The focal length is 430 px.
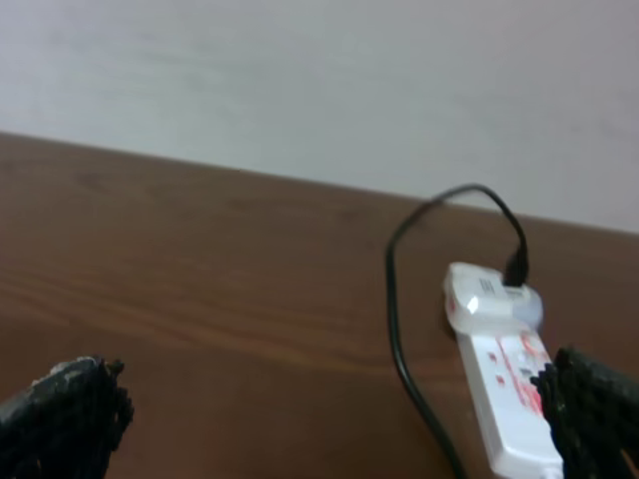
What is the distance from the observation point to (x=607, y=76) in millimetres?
521

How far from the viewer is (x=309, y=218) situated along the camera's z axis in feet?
1.726

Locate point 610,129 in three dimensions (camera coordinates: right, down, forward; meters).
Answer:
(0.376, -0.142, 0.551)

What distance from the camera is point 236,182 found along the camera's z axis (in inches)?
23.46

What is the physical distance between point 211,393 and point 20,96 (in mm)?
565

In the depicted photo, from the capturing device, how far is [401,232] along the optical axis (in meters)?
0.520

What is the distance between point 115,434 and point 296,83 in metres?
0.533

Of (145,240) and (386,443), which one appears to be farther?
(145,240)

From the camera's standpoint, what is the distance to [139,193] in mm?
538

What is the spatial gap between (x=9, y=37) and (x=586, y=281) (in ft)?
2.561

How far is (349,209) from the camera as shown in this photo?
22.00 inches

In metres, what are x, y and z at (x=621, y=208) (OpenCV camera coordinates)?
(0.424, -0.044, 0.601)

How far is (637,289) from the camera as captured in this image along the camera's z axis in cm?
46.5

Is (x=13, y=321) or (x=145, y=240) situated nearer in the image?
(x=13, y=321)

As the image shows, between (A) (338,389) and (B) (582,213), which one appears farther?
(B) (582,213)

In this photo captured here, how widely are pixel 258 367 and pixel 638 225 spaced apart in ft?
1.937

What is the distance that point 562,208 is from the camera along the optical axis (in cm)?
61.2
